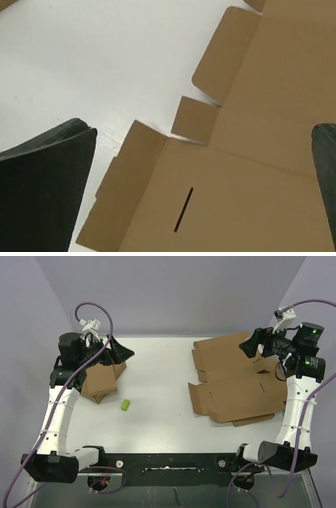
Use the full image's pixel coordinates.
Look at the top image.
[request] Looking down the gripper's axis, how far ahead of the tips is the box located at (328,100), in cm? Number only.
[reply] 24.4
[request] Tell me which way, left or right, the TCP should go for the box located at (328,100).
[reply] right
